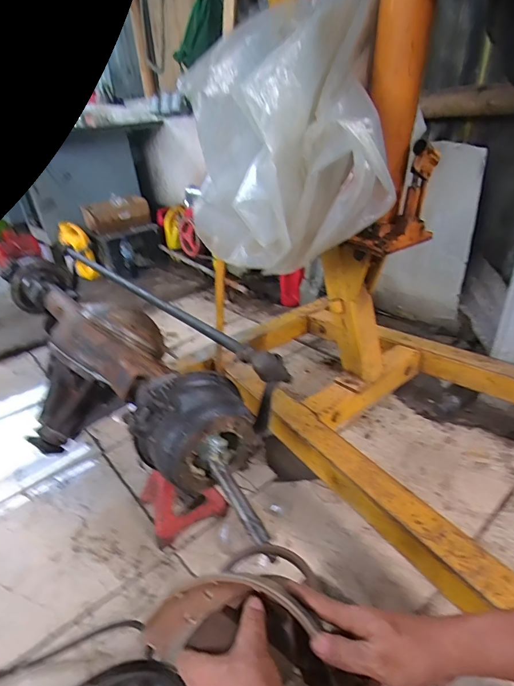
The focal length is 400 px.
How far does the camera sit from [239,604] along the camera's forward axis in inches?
15.73

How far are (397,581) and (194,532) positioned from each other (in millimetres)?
427

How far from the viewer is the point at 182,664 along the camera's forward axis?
35.7cm

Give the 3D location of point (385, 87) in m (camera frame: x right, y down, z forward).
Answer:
(0.209, -0.413, 0.673)

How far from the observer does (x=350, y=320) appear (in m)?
0.97

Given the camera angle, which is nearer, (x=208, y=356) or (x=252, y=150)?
(x=252, y=150)

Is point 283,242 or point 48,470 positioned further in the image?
point 48,470

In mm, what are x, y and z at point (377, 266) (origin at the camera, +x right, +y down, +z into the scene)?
(276, -171, 917)

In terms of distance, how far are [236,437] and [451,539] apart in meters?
0.38

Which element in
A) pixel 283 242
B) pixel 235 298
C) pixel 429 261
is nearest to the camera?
pixel 283 242

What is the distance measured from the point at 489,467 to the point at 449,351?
1.063 ft

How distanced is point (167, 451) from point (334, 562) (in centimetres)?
43.9

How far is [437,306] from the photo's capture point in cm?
154.1

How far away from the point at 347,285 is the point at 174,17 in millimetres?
1701

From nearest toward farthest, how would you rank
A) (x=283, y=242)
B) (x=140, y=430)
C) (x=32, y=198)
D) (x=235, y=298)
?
(x=140, y=430) < (x=283, y=242) < (x=235, y=298) < (x=32, y=198)

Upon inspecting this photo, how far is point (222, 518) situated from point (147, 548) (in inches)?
6.68

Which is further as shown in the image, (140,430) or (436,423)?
(436,423)

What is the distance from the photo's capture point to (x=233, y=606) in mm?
398

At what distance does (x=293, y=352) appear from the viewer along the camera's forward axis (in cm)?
150.8

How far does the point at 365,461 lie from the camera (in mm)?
772

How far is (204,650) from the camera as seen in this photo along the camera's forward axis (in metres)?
0.36

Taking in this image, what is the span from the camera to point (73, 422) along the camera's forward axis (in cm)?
90.9

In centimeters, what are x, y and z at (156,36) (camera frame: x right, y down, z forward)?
(-47.5, -144.8, 200.9)
